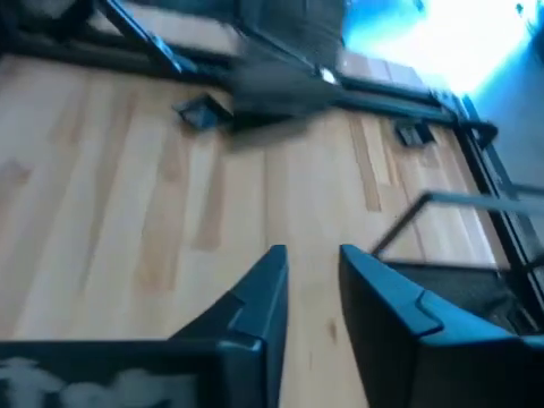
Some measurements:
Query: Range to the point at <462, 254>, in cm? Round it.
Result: 50 centimeters
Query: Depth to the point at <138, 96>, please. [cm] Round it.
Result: 54 centimeters
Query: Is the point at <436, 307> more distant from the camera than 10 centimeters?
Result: No
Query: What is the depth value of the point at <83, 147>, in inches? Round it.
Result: 18 inches
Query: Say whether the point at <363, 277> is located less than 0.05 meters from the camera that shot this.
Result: No
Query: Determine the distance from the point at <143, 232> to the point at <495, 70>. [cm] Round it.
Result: 306 centimeters
